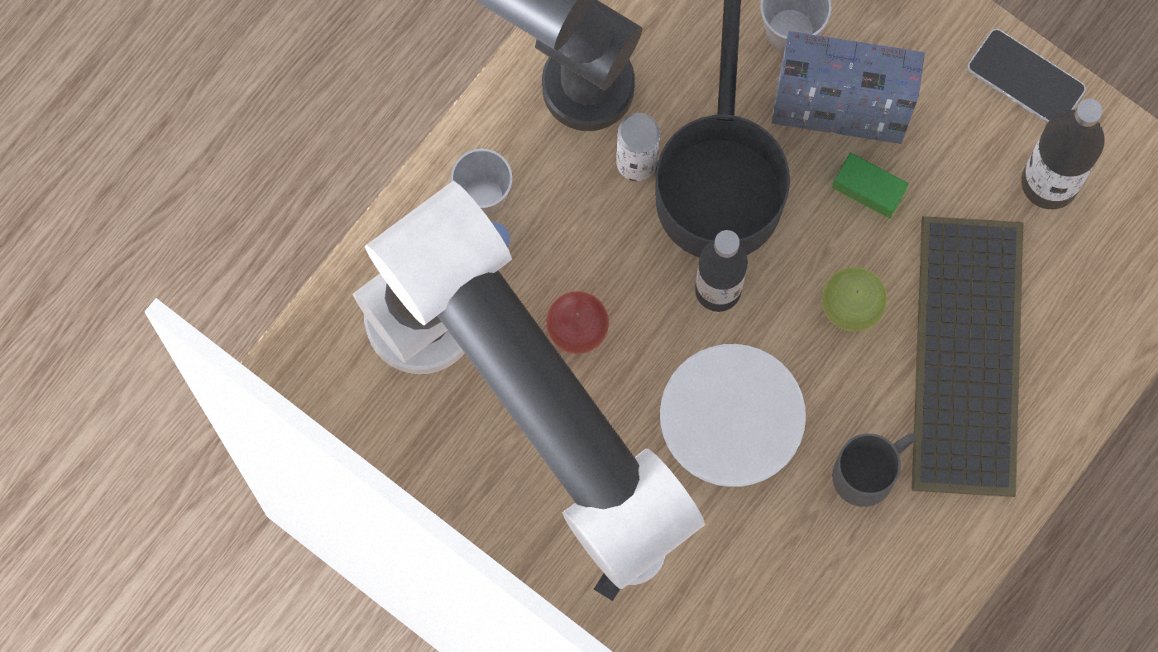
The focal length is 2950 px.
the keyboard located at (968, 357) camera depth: 3.8 meters
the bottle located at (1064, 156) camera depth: 3.6 meters
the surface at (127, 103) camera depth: 4.8 meters
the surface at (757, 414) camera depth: 3.7 meters
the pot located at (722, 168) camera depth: 3.8 meters
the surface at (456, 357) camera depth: 3.7 meters
